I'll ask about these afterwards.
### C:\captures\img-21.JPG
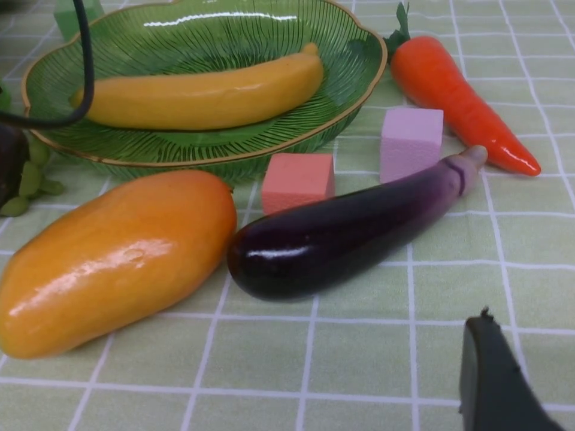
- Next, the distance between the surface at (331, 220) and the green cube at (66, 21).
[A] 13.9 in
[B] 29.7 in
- A
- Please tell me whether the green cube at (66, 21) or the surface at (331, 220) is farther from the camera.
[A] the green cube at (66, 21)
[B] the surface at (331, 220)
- A
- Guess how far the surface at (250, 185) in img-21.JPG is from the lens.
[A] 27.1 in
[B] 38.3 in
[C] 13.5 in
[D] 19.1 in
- C
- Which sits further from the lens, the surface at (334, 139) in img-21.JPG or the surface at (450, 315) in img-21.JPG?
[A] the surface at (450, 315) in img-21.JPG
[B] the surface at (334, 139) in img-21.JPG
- B
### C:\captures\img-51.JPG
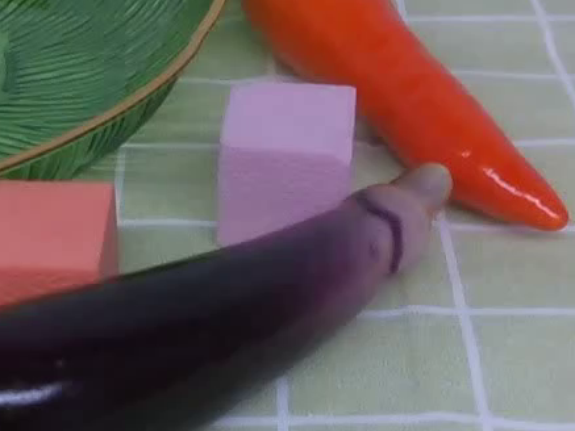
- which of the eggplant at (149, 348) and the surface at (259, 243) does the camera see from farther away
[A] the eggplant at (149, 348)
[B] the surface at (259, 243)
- B
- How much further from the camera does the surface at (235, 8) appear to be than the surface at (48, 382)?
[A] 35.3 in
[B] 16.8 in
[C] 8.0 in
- C
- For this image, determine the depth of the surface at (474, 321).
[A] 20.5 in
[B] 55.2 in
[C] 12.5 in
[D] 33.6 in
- C
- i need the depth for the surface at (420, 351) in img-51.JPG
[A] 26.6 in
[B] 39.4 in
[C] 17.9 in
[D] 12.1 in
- D
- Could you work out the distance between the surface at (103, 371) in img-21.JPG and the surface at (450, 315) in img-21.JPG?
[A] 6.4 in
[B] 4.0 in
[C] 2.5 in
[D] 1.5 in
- A
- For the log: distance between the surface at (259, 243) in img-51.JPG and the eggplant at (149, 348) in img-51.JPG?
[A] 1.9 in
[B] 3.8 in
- A
